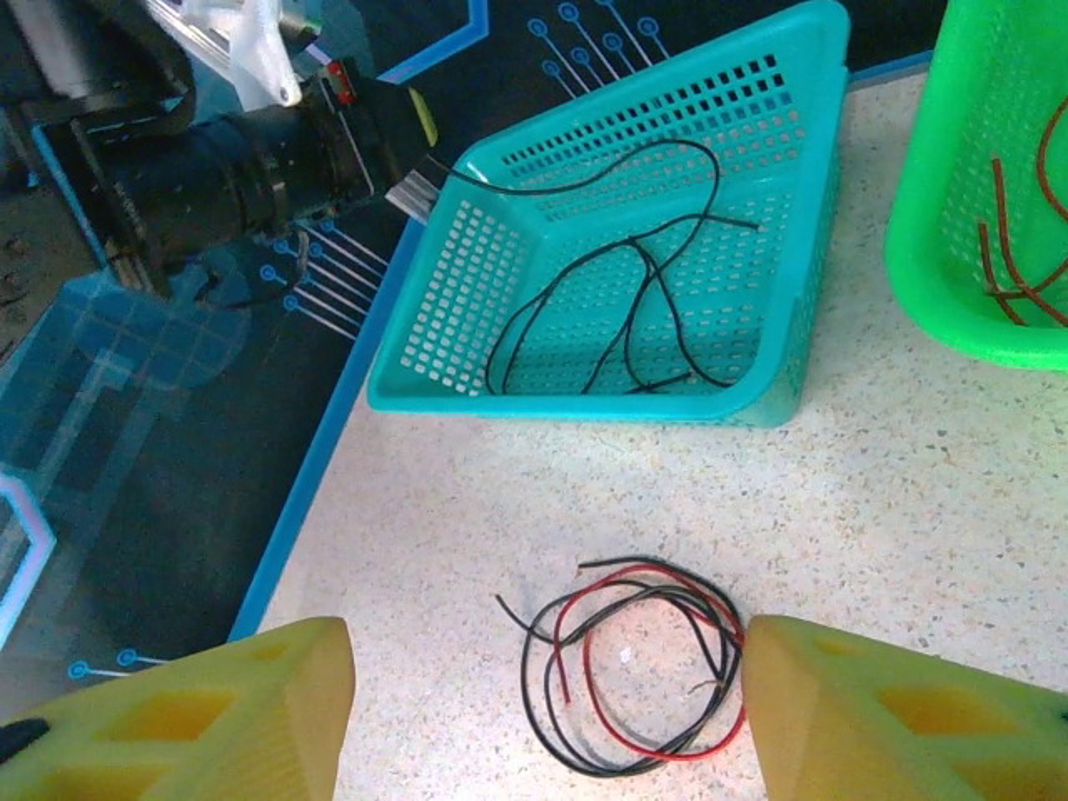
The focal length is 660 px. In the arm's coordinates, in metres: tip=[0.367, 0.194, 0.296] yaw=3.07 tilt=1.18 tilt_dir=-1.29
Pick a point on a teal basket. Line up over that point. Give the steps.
Teal basket: at (758, 92)
Going straight down, the gripper lands at: (971, 775)
Error right in the picture ≈ 0.021 m, after correcting for the viewing angle (in raw pixels, the point is left of the landing spot)
Error up in the picture ≈ 0.384 m
Picture right, in the arm's axes = (cos(yaw), sin(yaw)) = (cos(3.07), sin(3.07)) = (-0.997, 0.072)
Picture up, in the arm's axes = (-sin(yaw), cos(yaw)) = (-0.072, -0.997)
Move = error right · picture right + error up · picture up = 0.021 · (-0.997, 0.072) + 0.384 · (-0.072, -0.997) = (-0.049, -0.381) m
Goal = tip + move = (0.367, 0.194) + (-0.049, -0.381) = (0.318, -0.187) m
Length of the move = √((-0.049)² + (-0.381)²) = 0.384 m
Lined up before moving (within 0.02 m)? 0.384 ≥ 0.02, so no
